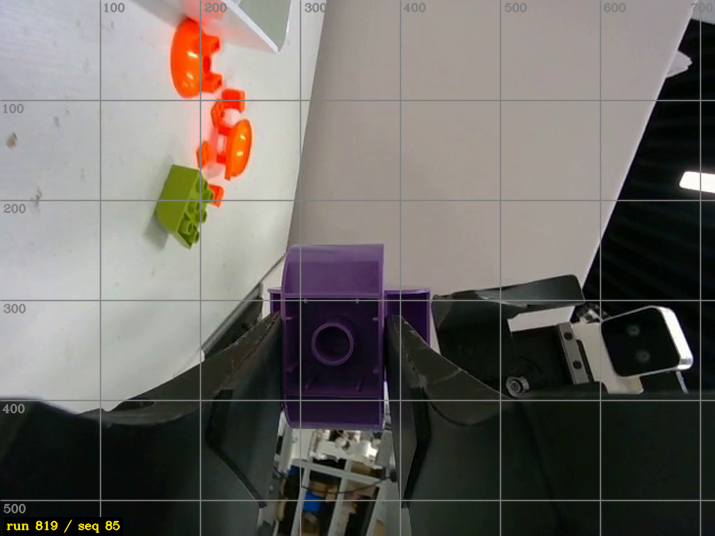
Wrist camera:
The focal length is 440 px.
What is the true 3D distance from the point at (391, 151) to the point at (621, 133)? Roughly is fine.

It comes to 0.38 m.

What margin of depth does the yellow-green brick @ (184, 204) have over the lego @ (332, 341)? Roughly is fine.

That's about 0.14 m.

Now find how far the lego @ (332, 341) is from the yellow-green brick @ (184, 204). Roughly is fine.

I get 0.19 m.

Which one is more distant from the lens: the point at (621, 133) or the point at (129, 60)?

I'd go with the point at (621, 133).

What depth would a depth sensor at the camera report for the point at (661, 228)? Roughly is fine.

Approximately 3.19 m.

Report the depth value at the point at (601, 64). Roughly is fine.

0.68 m from the camera.

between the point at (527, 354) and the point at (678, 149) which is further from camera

That's the point at (678, 149).

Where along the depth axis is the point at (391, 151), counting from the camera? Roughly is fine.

It's 0.74 m away.

